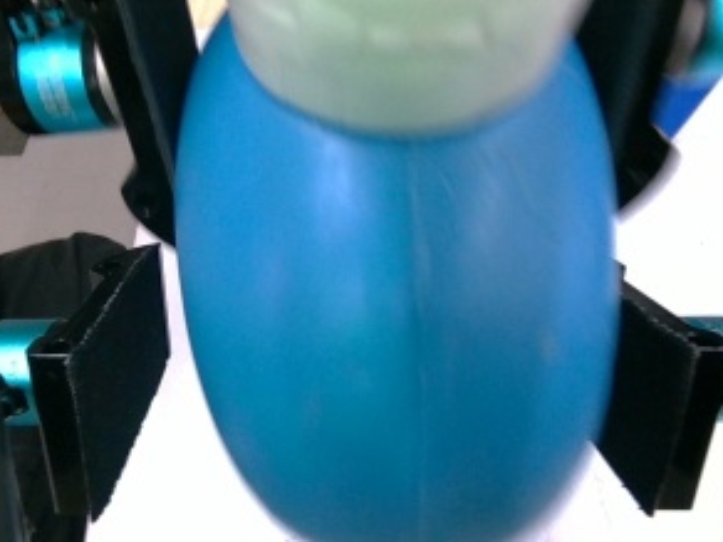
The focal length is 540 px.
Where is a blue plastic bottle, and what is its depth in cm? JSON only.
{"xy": [399, 273], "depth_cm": 5.1}
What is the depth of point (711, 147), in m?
0.409
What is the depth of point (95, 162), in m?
1.563
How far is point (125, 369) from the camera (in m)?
0.079
